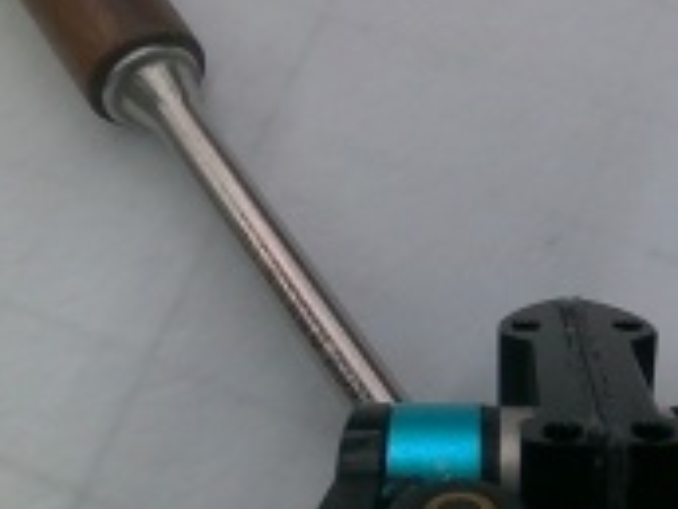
I need the depth offset of the shiny shaft located at (250, 226) relative to point (644, 416), please.

4.8 cm

Say the depth of point (486, 144).

12.5 cm

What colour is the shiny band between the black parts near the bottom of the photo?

Bright turquoise blue

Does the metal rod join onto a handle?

Yes, its upper end joins onto a handle.

How far is point (5, 447) from me, looking through this camera?

12.0 cm

What's nearer the camera in this picture, point (565, 416) or point (333, 325)?

point (565, 416)

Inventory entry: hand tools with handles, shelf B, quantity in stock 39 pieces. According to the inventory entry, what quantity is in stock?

39 pieces

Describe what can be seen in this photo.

A metal rod with a brown wooden handle lies diagonally across a pale grey surface. At the bottom right are black mechanical parts with a bright turquoise band, probably part of the gripper. The picture is somewhat blurry.

